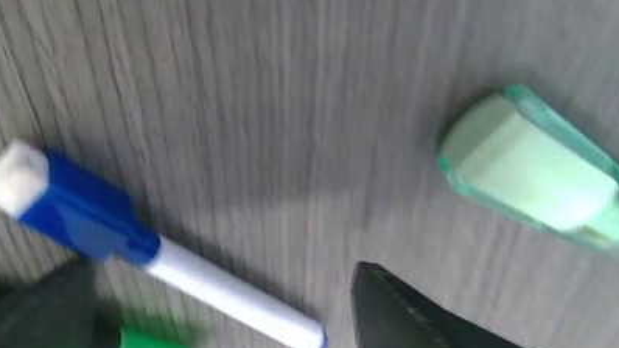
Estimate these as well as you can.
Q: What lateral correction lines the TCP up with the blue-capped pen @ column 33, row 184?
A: left by 1.4 inches
